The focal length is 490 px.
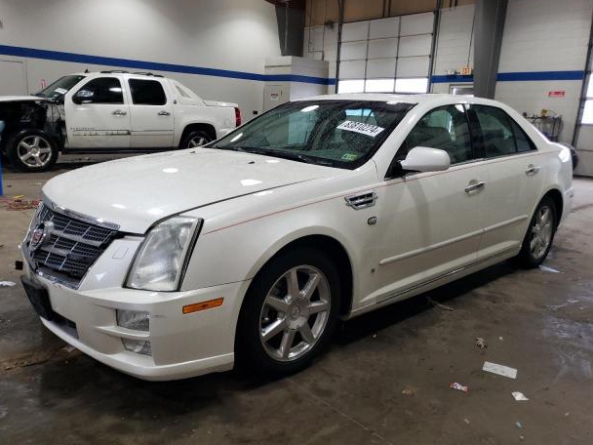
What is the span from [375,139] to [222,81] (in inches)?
561

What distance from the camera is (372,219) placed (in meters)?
2.62

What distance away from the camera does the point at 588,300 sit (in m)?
3.86

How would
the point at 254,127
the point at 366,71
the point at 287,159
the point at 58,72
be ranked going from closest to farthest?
1. the point at 287,159
2. the point at 254,127
3. the point at 58,72
4. the point at 366,71

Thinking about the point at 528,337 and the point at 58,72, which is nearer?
the point at 528,337

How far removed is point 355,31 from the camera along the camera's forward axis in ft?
56.4

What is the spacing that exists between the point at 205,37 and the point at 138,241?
14.7 m

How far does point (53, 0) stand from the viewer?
39.6 ft

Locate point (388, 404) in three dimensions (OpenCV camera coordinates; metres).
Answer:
(0.44, 0.86, 2.30)

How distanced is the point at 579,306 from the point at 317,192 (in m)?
2.55

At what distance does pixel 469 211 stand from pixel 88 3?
12739 millimetres

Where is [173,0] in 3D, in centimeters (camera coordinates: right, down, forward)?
(-362, -651, 1433)

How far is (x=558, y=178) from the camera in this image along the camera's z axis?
4232 millimetres

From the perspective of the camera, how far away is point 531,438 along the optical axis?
83.0 inches

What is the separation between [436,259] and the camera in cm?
314

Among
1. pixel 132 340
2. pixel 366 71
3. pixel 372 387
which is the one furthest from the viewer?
pixel 366 71

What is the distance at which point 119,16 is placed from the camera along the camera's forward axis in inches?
523

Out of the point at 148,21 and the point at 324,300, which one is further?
the point at 148,21

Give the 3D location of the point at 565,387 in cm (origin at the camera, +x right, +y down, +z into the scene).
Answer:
(140, 86, 254)

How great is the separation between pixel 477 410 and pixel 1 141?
27.8ft

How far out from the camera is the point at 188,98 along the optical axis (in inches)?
390

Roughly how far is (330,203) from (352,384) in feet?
3.03

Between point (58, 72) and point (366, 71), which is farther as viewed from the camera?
point (366, 71)
